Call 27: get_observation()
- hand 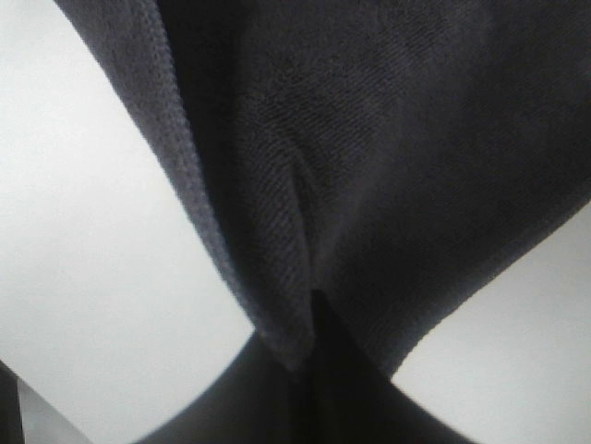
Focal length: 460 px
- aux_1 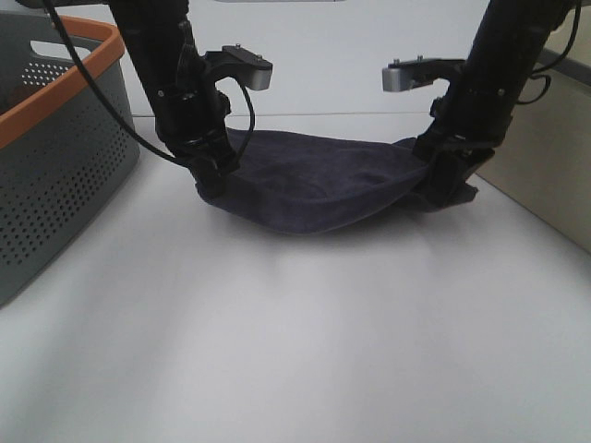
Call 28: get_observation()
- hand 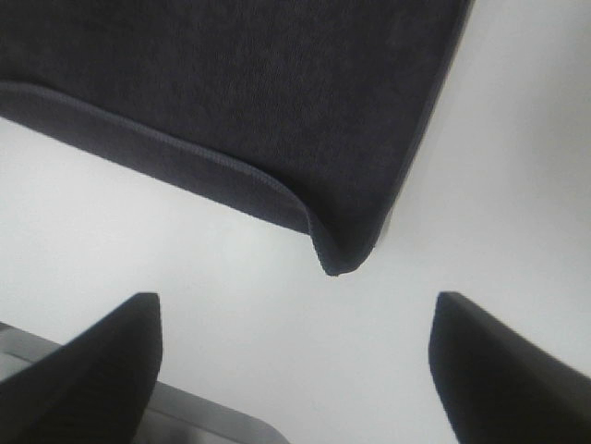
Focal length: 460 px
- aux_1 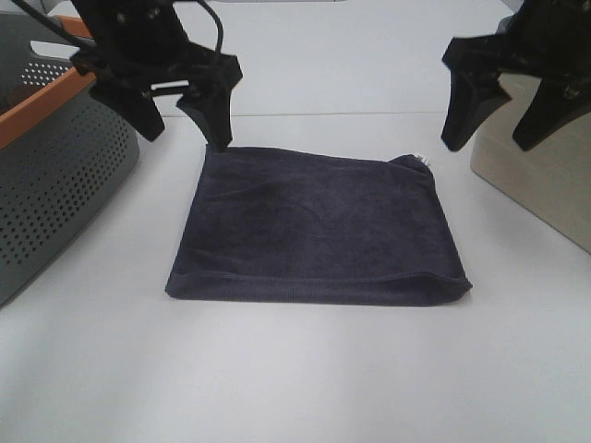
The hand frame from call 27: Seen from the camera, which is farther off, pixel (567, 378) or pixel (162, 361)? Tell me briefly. I think pixel (162, 361).
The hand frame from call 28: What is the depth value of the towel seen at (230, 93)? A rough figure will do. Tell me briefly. I'd estimate 32 cm.
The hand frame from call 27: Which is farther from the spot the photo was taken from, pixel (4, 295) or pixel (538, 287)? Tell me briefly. Pixel (4, 295).
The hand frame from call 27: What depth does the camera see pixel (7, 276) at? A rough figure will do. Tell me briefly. 29 cm, roughly.
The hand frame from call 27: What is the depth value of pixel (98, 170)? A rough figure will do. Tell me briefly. Around 25 cm.
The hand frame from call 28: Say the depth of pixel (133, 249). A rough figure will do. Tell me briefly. The depth is 37 cm.
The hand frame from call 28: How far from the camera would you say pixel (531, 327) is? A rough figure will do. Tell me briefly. Depth: 32 cm.
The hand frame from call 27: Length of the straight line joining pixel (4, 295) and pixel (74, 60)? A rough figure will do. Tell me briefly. ~16 cm
